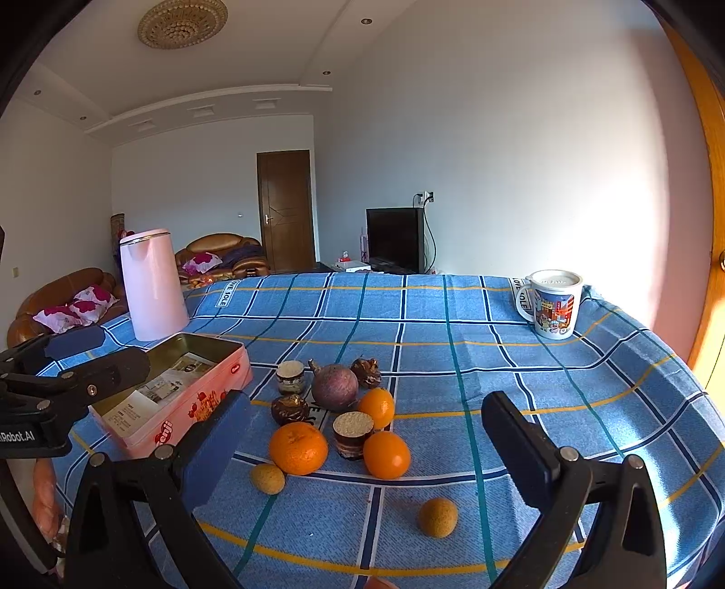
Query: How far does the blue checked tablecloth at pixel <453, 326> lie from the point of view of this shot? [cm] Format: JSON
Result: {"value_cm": 44.6}
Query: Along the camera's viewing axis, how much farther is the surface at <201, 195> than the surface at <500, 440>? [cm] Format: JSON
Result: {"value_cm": 333.1}
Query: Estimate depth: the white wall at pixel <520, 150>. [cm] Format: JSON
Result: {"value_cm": 99.8}
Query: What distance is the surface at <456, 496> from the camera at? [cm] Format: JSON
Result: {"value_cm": 16.3}
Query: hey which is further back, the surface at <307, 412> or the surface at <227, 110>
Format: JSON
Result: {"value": "surface at <227, 110>"}
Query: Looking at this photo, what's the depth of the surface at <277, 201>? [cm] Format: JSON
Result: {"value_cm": 405.5}
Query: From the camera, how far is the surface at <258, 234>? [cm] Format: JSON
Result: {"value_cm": 403.1}
